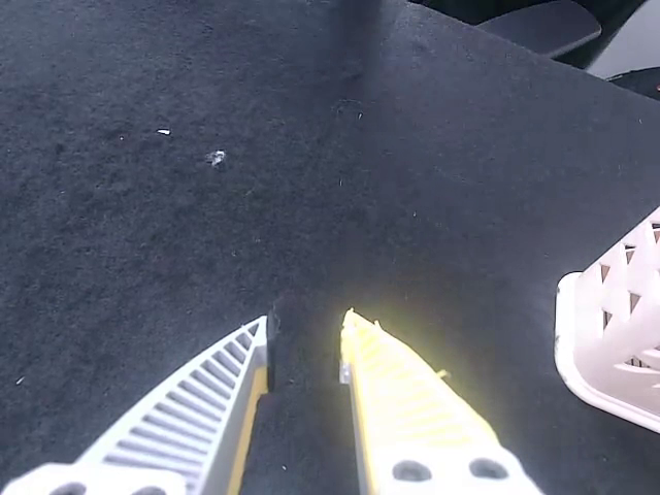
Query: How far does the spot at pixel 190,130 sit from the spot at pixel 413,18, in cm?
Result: ~20 cm.
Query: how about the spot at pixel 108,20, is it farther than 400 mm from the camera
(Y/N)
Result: N.
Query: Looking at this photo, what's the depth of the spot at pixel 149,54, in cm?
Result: ~27 cm.
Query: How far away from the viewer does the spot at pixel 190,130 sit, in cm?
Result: ~25 cm.
